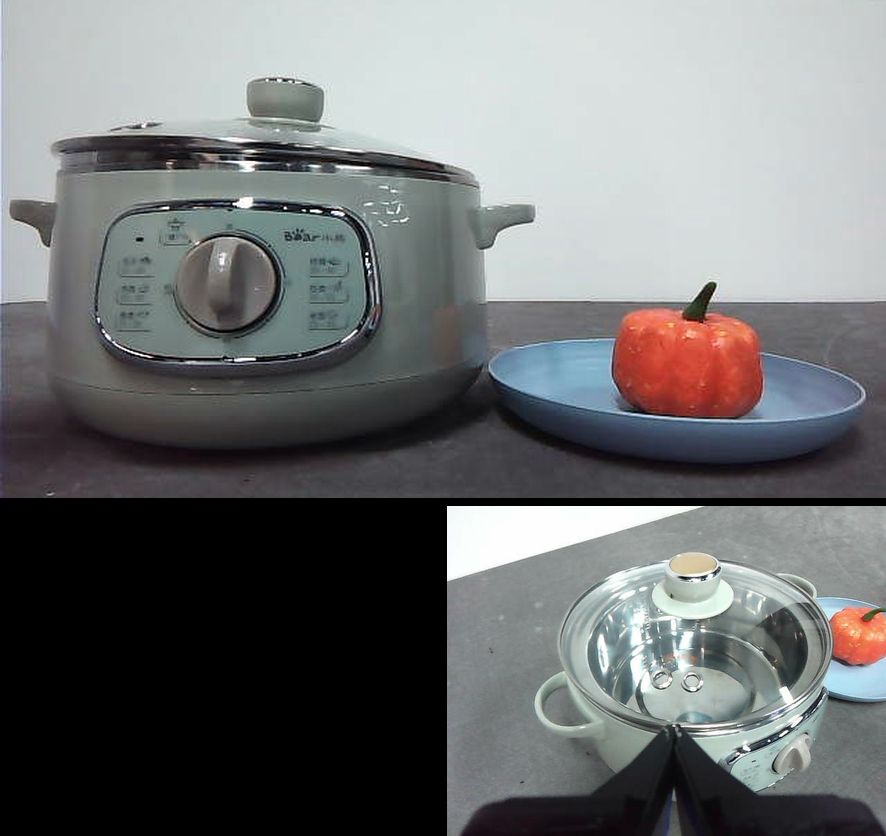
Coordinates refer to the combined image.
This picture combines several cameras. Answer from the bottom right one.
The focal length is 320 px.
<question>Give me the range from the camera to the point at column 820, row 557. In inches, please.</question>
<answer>Roughly 24.7 inches.</answer>
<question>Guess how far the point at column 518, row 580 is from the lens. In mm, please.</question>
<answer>Roughly 645 millimetres.</answer>
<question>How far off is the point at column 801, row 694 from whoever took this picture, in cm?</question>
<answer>Roughly 22.8 centimetres.</answer>
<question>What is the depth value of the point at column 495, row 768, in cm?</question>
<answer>Roughly 36.7 centimetres.</answer>
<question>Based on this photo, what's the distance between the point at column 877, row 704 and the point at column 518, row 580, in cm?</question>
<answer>Roughly 65.2 centimetres.</answer>
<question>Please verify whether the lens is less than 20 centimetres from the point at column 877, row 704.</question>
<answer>No.</answer>
